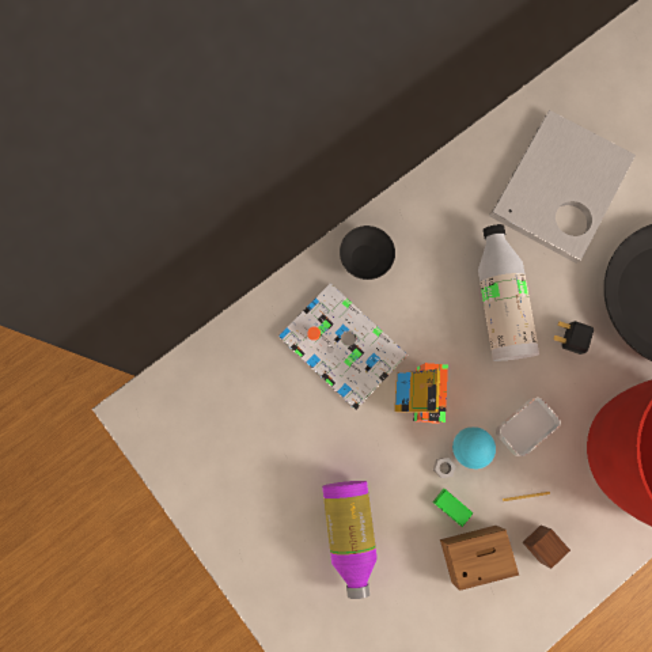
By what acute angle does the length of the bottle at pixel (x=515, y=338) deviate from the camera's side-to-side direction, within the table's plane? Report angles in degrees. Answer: 83
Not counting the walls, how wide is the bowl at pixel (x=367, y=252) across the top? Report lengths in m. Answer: 0.078
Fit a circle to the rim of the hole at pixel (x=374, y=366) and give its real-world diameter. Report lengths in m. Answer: 0.025
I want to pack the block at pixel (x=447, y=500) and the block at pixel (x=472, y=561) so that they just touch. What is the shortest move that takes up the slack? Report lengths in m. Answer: 0.011
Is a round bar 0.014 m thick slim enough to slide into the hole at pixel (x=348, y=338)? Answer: Yes.
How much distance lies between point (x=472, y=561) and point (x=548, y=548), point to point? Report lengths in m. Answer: 0.104
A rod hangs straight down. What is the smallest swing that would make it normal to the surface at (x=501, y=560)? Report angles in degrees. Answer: 0
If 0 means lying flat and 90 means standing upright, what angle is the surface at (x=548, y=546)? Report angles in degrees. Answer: 0
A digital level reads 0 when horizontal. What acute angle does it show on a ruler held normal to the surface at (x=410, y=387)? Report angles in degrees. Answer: 22
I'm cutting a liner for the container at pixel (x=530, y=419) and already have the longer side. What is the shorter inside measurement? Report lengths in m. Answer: 0.048
